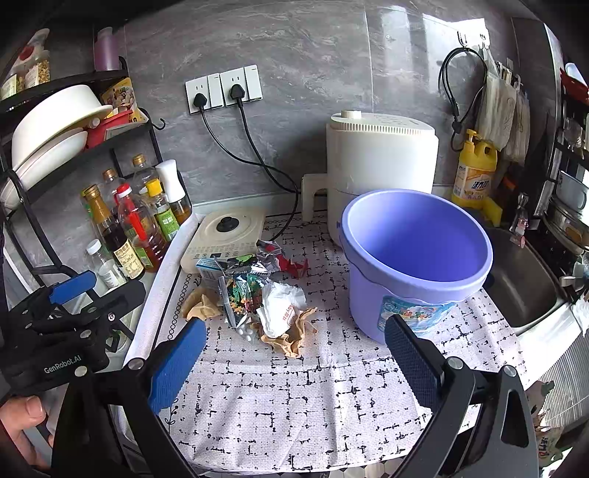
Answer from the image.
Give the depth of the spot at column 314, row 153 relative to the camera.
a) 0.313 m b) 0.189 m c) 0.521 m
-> c
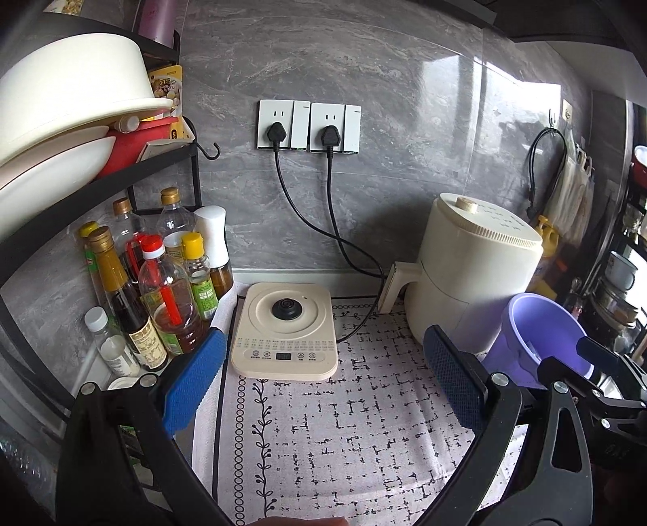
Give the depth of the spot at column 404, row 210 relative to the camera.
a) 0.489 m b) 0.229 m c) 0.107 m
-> a
